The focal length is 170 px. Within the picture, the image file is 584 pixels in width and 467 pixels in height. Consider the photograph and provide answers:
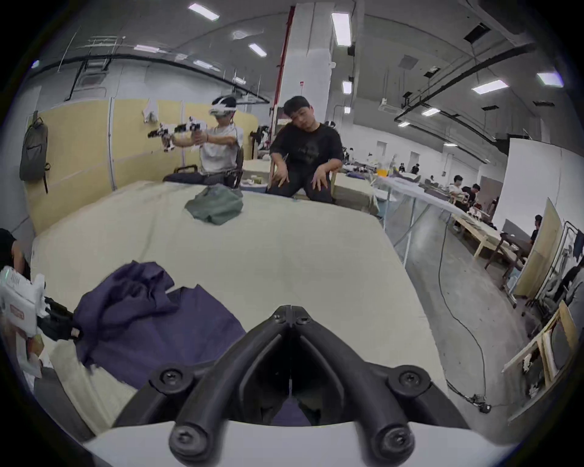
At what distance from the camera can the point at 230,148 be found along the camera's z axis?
134.9 centimetres

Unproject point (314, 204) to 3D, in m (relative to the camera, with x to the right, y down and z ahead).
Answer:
(0.125, -0.160, 0.937)

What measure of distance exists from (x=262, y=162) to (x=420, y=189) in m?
2.360

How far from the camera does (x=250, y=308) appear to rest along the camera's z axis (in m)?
0.326

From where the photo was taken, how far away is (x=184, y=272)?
1.233 ft

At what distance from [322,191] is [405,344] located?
1.072m

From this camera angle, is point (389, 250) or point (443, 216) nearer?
point (389, 250)

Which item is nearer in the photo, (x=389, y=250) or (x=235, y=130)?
(x=389, y=250)

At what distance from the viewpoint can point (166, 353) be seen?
0.197 m

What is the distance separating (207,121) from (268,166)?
1187mm

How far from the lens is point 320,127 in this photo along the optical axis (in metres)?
1.172

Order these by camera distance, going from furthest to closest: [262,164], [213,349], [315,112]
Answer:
[315,112]
[262,164]
[213,349]

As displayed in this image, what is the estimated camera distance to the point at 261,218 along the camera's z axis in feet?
2.322

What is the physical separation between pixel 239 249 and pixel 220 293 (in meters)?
0.174

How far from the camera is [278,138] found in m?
1.244

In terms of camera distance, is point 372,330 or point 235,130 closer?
point 372,330

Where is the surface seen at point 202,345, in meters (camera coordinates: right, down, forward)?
(-0.155, 0.194, 0.233)

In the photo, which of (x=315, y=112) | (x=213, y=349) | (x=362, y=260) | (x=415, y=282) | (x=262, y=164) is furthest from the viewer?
(x=315, y=112)

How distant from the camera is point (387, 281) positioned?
0.445m

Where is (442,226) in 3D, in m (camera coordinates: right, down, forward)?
(3.159, -0.151, 2.733)

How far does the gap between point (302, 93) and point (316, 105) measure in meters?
0.441

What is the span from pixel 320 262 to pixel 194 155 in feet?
7.713

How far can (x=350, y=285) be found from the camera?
0.422 meters
